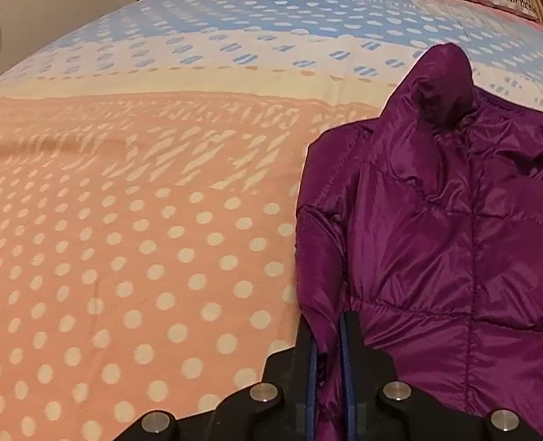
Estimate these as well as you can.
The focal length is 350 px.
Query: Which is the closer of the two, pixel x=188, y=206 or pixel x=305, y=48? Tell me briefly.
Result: Pixel x=188, y=206 is in front.
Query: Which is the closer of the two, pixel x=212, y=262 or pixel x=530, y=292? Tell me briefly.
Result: Pixel x=530, y=292 is in front.
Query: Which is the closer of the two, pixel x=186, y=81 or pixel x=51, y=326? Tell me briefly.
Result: Pixel x=51, y=326 is in front.
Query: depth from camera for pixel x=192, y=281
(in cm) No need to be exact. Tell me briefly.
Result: It's about 17 centimetres away.
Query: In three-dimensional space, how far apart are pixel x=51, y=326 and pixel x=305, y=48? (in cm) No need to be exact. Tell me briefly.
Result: The distance is about 41 centimetres.
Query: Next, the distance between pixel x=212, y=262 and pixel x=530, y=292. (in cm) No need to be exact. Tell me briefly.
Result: About 16 centimetres.
